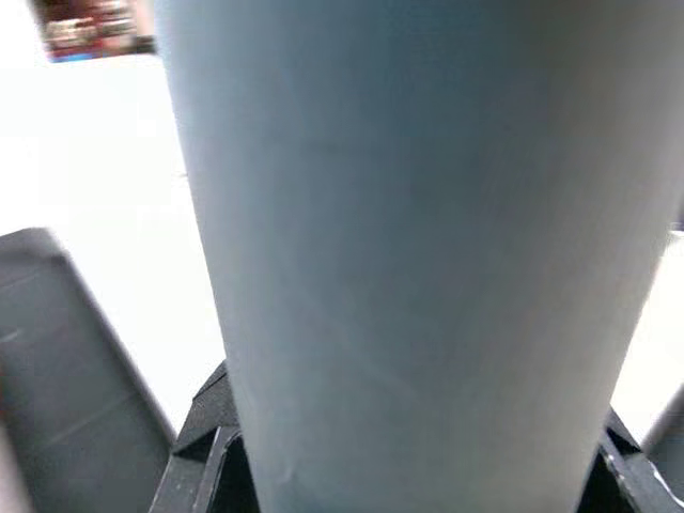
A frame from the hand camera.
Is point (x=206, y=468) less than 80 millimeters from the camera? yes
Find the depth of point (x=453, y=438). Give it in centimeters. Maybe 5.5 centimeters.
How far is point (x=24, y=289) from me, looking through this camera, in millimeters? The depth is 304 millimeters.
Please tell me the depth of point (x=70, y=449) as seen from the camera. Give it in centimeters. 19.6 centimeters, roughly.
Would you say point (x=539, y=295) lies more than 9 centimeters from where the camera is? no
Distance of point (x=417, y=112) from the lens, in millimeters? 39 millimeters.
